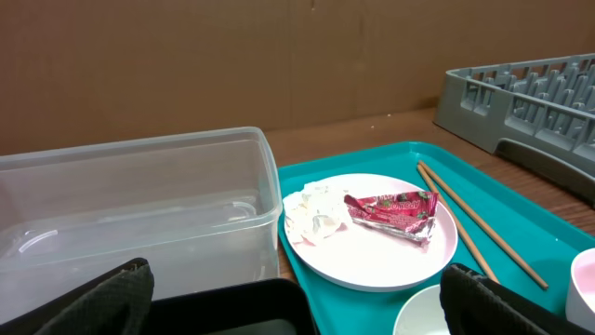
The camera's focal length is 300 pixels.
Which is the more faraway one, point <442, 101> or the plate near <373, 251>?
point <442, 101>
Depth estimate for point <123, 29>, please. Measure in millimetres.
about 473 millimeters
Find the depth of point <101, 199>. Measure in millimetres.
about 362 millimeters
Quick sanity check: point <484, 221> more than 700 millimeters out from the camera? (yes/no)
no
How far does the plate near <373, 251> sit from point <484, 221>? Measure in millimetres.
about 152 millimeters
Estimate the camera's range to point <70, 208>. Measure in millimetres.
about 359 millimeters
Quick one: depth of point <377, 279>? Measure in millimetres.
about 286 millimeters
